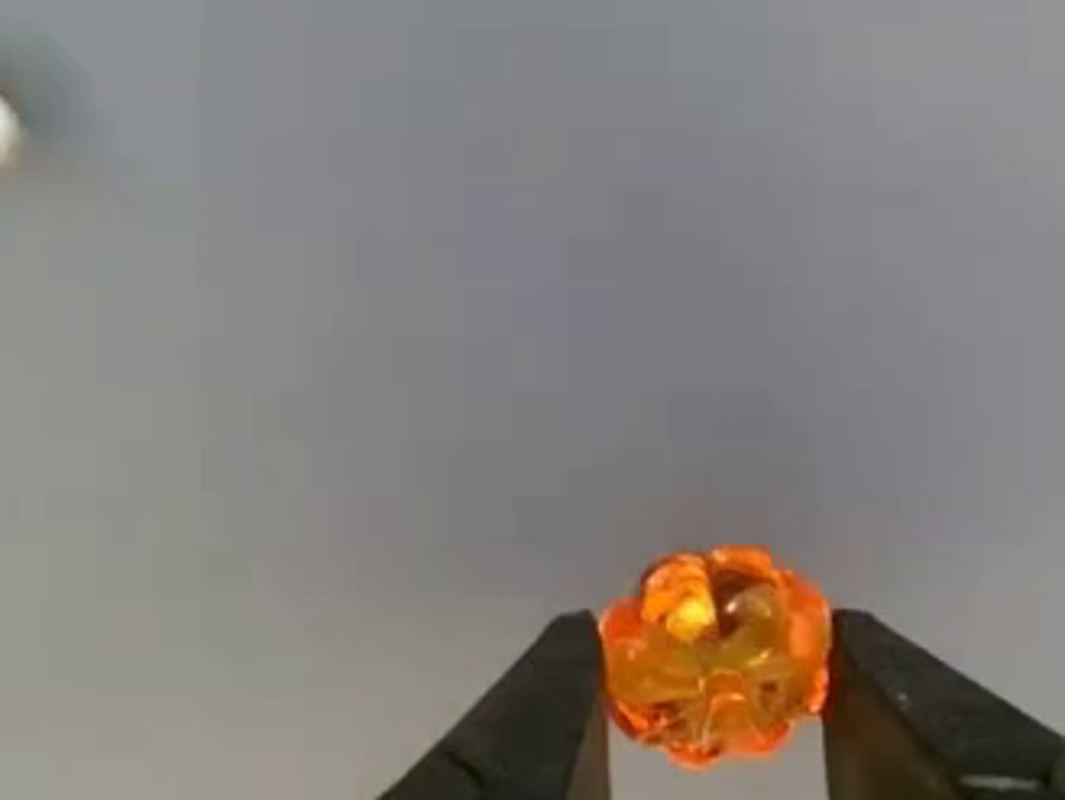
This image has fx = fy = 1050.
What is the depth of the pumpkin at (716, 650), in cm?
10.3
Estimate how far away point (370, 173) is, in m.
0.097
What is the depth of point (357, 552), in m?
0.115
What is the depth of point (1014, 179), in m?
0.099
